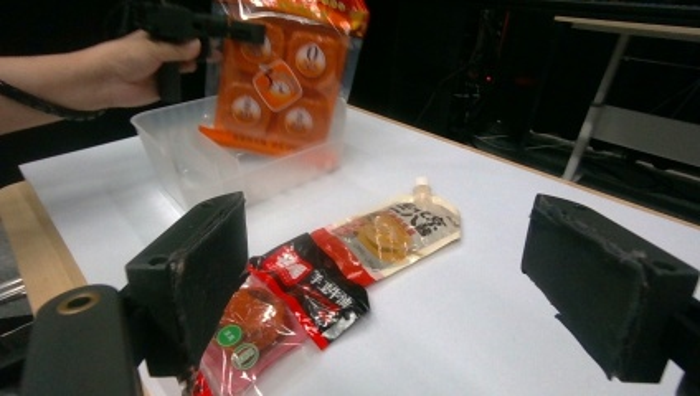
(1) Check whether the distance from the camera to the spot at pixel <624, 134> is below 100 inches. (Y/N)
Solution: Y
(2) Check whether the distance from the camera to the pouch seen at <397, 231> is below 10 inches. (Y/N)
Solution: N
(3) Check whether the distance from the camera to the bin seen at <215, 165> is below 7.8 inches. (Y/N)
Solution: N
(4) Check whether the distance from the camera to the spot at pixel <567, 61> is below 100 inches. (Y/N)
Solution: Y
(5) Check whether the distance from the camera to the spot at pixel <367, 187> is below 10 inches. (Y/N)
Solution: N
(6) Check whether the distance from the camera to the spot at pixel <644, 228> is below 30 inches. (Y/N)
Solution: Y
